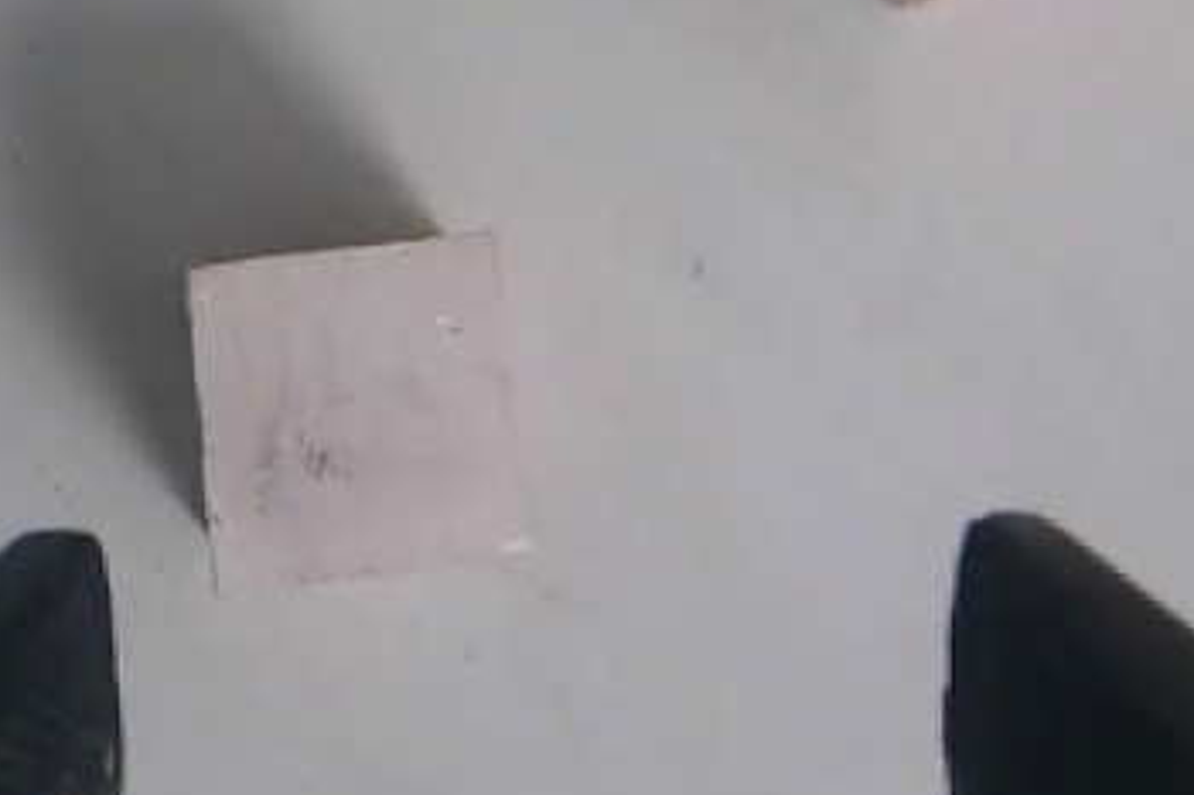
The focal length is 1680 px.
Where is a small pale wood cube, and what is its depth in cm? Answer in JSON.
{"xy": [349, 366], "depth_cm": 20.4}
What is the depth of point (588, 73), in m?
0.25
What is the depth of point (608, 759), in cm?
24.7
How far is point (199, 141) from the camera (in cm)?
24.0
